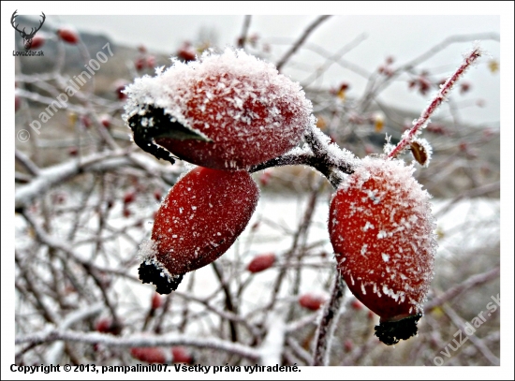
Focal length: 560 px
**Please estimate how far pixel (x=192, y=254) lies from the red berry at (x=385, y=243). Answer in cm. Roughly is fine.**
2

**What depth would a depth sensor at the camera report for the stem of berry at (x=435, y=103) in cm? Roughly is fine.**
6

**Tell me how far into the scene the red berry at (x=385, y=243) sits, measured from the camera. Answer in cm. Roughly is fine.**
6

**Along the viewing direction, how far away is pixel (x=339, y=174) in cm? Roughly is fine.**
6

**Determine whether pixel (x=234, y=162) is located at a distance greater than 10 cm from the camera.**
no

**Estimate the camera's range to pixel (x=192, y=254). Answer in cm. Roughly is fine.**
6

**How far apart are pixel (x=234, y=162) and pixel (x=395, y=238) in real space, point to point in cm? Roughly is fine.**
2

